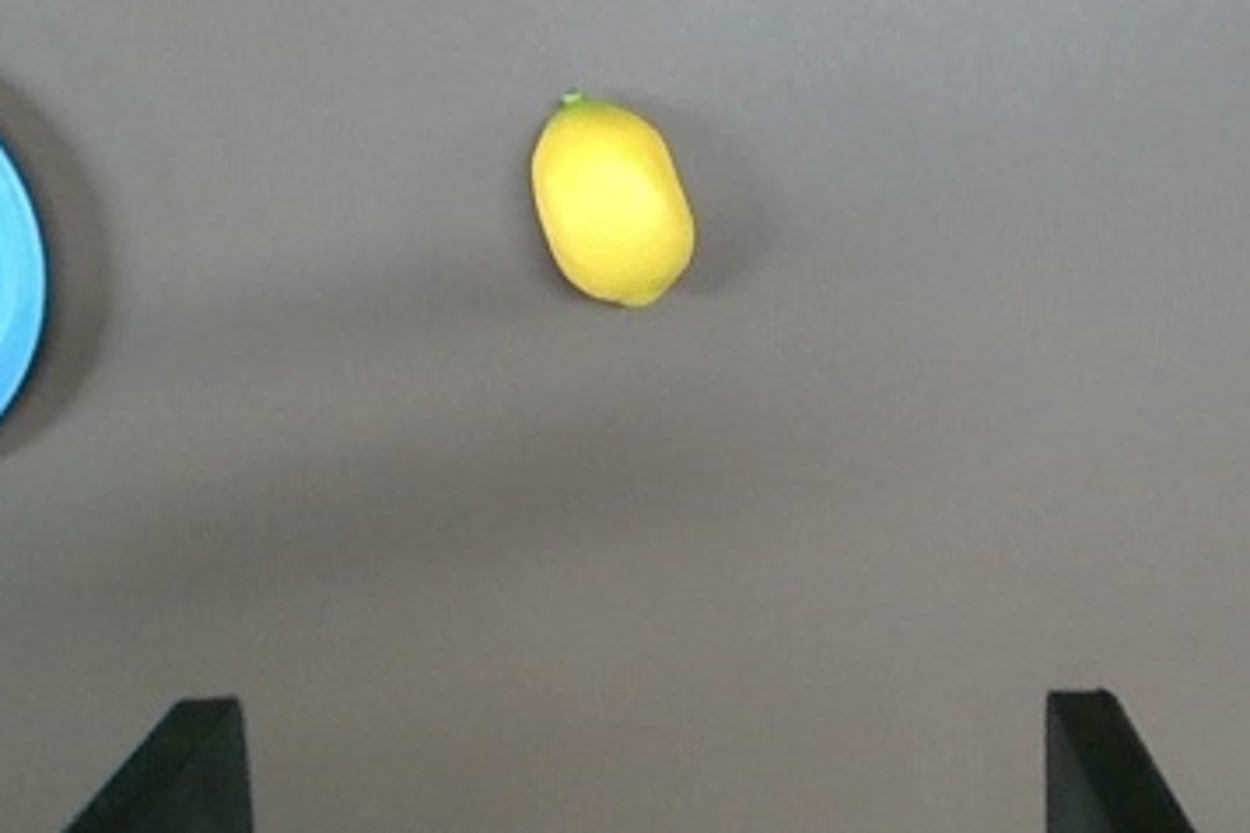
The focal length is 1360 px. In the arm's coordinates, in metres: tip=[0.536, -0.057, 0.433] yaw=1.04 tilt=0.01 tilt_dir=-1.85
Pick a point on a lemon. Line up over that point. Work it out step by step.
Lemon: pixel (614, 204)
Going straight down, the gripper lands at: (714, 238)
Offset right in the image: about -0.038 m
Offset up in the image: about 0.022 m
Image right, in the arm's axes = (cos(yaw), sin(yaw)) = (cos(1.04), sin(1.04)) = (0.506, 0.862)
Image up, in the arm's axes = (-sin(yaw), cos(yaw)) = (-0.862, 0.506)
Move = offset right * image right + offset up * image up = -0.038 * (0.506, 0.862) + 0.022 * (-0.862, 0.506) = (-0.038, -0.022) m
Target = tip + move = (0.536, -0.057) + (-0.038, -0.022) = (0.498, -0.079) m
Length of the move = sqrt((-0.038)^2 + (-0.022)^2) = 0.044 m
Lined up before moving (within 0.02 m)? 0.044 >= 0.02, so no
